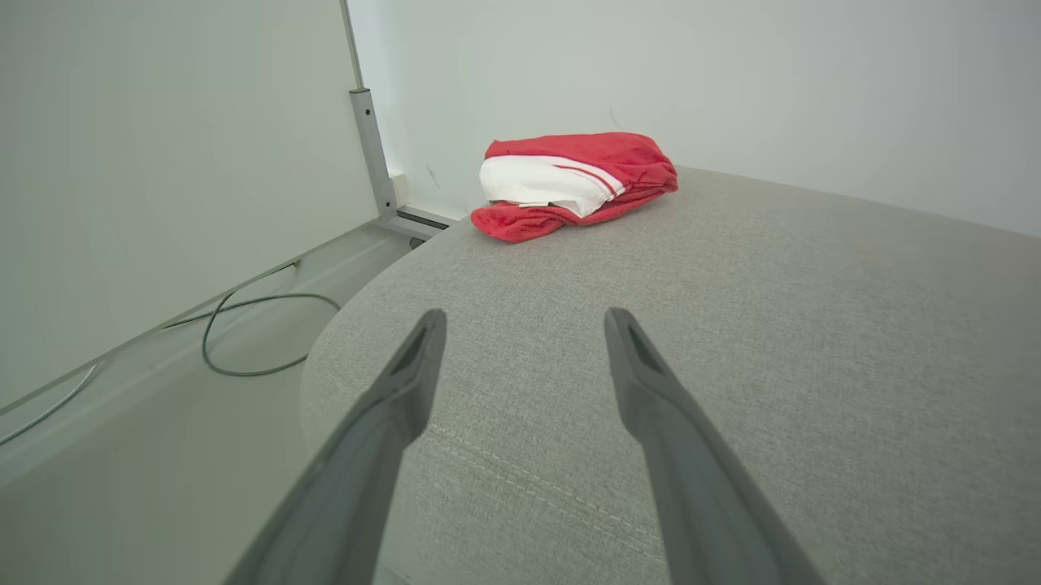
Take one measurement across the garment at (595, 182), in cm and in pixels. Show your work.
True span: about 18.4 cm
Opposite edges: (486, 193), (676, 175)
Apparent span = sqrt((676 - 486)^2 + (193 - 175)^2) = 191 px
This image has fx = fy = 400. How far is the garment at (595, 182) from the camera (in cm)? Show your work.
Distance from the camera = focal length * true span / apparent span = 400 * 18.4 / 191 = 38.5 cm
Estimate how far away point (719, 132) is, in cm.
64.4
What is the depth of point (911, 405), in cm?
21.2
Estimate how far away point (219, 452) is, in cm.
59.3
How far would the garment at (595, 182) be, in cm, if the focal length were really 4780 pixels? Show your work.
Distance from the camera = focal length * true span / apparent span = 4780 * 18.4 / 191 = 460.5 cm
